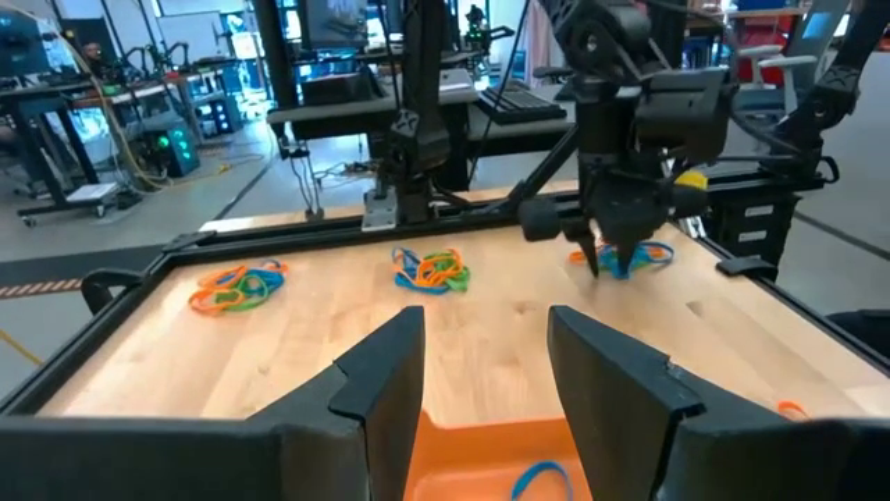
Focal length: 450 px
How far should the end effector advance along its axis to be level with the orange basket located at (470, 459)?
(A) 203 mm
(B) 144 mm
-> B
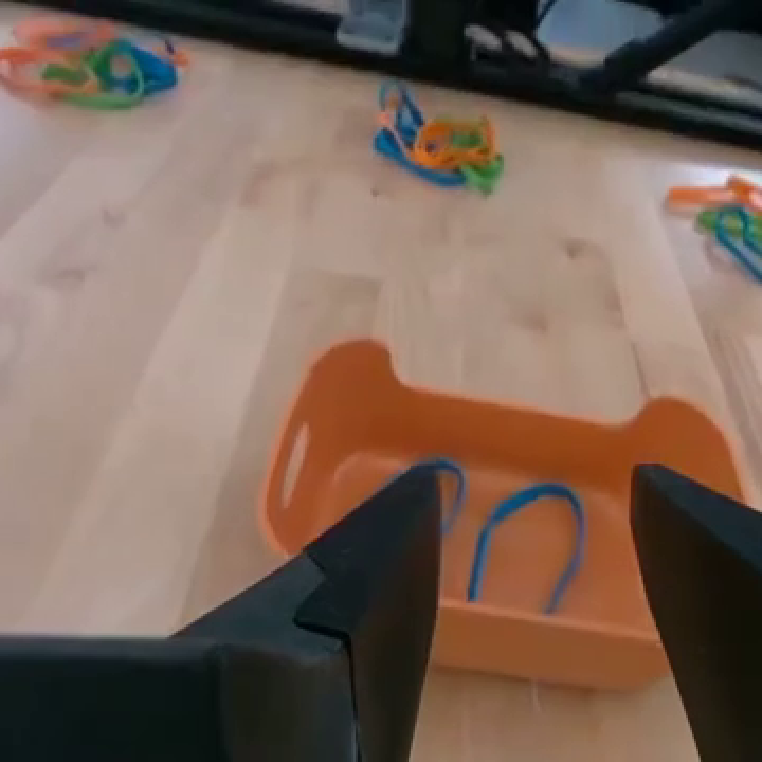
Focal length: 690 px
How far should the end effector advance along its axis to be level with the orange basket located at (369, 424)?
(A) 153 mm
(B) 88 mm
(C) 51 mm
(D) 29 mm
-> A
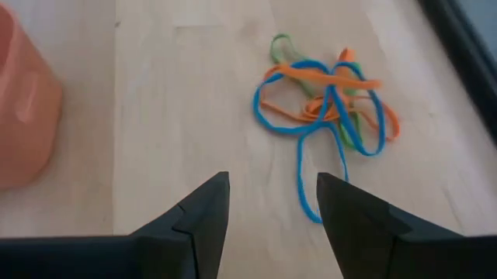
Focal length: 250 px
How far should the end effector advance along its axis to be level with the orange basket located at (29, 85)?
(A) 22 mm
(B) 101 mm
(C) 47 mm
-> C
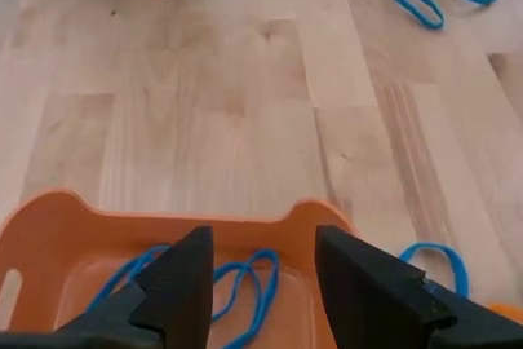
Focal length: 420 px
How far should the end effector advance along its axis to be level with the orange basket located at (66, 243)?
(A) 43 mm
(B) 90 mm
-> B
